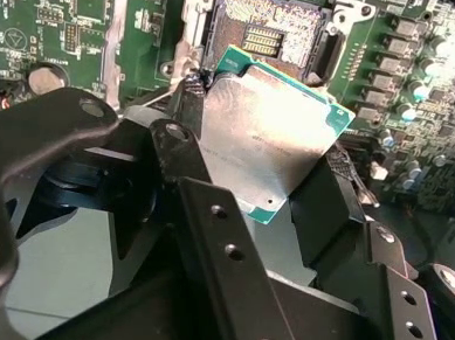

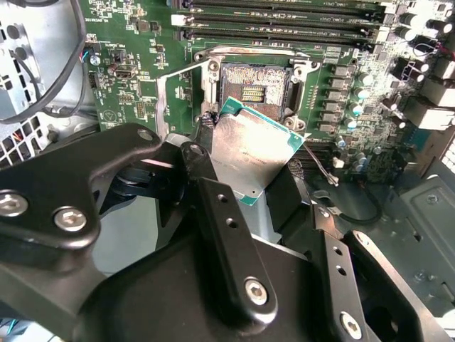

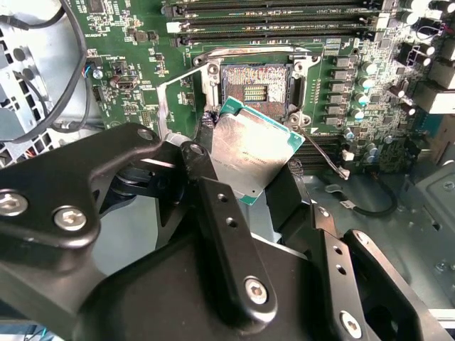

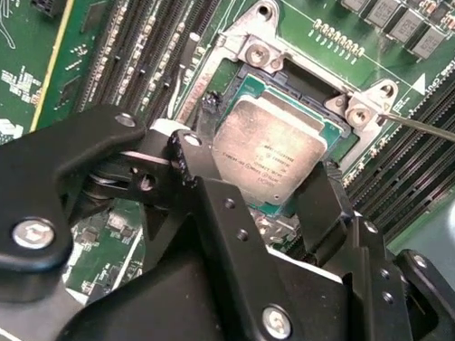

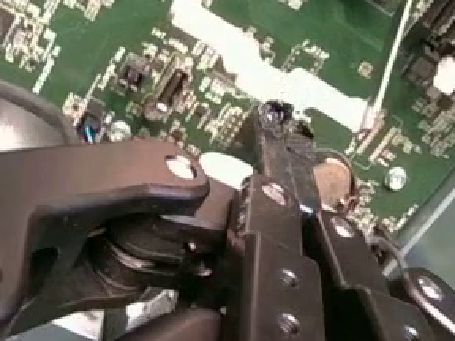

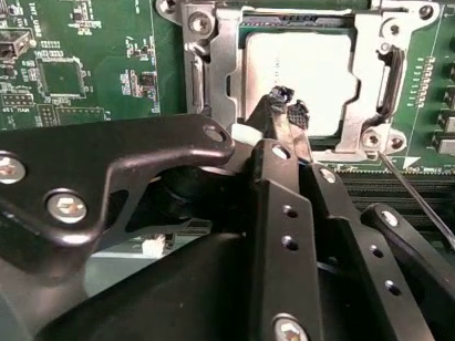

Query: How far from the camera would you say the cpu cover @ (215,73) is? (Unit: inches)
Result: Roughly 6.5 inches
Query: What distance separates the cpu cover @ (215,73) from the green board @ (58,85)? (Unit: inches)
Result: Roughly 2.6 inches
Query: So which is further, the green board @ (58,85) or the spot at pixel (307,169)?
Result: The green board @ (58,85)
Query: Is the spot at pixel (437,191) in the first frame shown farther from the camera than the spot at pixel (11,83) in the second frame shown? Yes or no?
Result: Yes
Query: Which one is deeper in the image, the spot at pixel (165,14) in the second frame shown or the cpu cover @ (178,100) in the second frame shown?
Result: The cpu cover @ (178,100) in the second frame shown
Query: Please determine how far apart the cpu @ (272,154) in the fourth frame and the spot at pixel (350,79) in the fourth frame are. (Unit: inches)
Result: Roughly 1.7 inches
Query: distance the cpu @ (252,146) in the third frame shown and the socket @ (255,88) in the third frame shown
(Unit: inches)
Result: Roughly 4.5 inches
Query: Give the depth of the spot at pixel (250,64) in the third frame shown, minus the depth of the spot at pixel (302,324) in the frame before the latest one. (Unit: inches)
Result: 5.7 inches
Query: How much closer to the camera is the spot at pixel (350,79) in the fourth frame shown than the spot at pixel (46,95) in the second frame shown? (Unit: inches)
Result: 2.1 inches
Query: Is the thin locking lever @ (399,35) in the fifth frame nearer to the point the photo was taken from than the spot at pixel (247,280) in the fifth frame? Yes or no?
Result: No
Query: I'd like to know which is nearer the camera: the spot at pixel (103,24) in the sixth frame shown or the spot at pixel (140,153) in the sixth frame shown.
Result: The spot at pixel (140,153) in the sixth frame shown
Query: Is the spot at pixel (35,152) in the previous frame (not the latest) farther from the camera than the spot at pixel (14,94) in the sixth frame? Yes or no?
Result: No
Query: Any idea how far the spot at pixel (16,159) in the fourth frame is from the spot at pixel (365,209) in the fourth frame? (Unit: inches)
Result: Roughly 5.7 inches
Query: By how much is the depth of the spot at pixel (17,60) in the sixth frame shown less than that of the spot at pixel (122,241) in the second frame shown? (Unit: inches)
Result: 1.9 inches
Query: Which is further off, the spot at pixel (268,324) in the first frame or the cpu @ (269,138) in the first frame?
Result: The cpu @ (269,138) in the first frame
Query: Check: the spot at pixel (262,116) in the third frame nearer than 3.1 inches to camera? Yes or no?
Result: No
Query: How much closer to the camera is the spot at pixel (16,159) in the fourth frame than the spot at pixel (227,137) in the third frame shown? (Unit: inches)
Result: 2.7 inches
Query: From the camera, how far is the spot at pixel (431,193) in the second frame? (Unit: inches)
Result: Roughly 9.0 inches
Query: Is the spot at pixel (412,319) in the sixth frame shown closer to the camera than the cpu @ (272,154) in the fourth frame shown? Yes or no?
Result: Yes
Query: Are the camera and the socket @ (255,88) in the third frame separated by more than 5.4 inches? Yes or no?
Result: Yes
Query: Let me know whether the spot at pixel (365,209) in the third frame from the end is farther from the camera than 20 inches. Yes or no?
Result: No
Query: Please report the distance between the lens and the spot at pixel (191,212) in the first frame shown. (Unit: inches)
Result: Roughly 3.4 inches
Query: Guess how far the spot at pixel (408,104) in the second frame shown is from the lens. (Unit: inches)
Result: Roughly 9.6 inches
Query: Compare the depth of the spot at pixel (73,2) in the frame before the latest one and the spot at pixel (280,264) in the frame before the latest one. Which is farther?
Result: The spot at pixel (73,2) in the frame before the latest one
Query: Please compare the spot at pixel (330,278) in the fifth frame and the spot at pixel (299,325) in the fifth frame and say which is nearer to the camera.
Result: The spot at pixel (299,325) in the fifth frame
